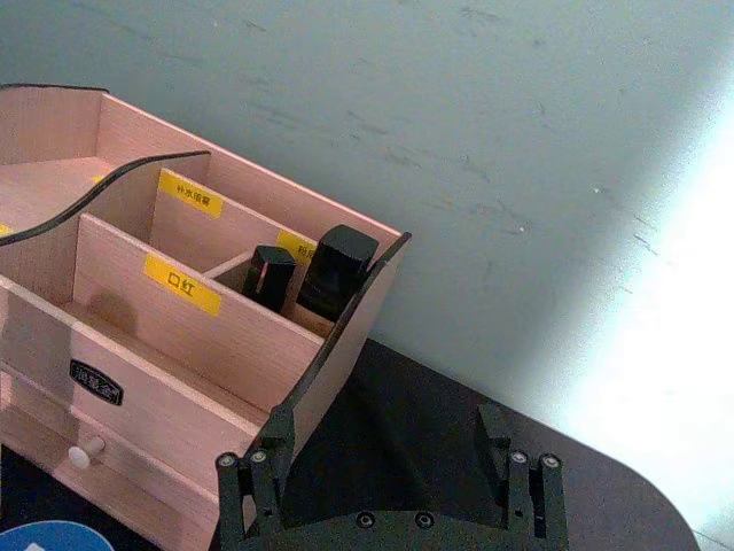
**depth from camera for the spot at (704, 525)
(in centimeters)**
42.6 centimeters

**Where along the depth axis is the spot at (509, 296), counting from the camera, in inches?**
15.8 inches

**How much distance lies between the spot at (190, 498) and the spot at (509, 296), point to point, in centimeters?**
29.6 centimeters

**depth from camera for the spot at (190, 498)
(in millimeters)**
217 millimeters

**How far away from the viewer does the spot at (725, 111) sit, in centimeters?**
31.0 centimeters

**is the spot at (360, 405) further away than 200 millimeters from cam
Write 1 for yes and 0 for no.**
1

